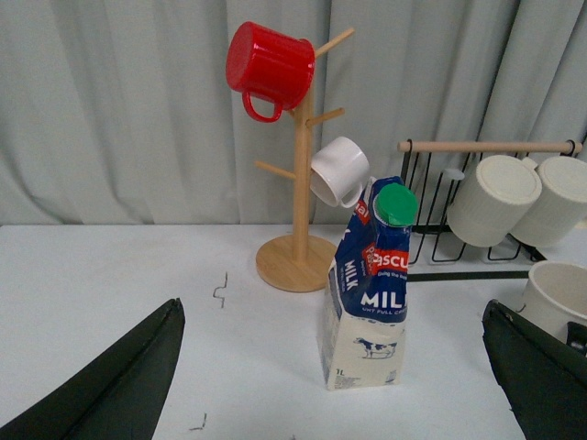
- Relative to the gripper's fingertips, what are the x, y and z of the small white mug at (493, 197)? Camera axes x forward, y left, z up; units centimetres.
= (31.6, -22.1, 5.4)
- What translation vector, in centimetres, points from the camera to the cup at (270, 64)? Axes: x forward, y left, z up.
= (35.0, 2.2, 15.5)
- What would the camera-frame (x forward, y left, z up) coordinates of the wooden mug tree be, in centimetres, if you shifted the origin to the gripper's fingertips?
= (42.5, 1.1, -3.0)
